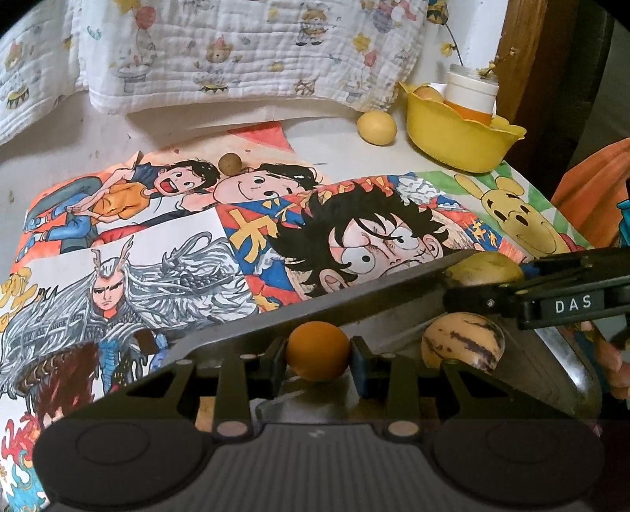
Depth difference? the spot at <321, 92> vs. the spot at <357, 279>. [centimetres]
Approximately 11.6 centimetres
Depth difference? the spot at <452, 72> vs. the small orange fruit at <317, 350>. [centimetres]
Approximately 17.8 centimetres
Depth difference? the spot at <476, 243> vs. the spot at <559, 303>. [centimetres]
Approximately 17.1 centimetres
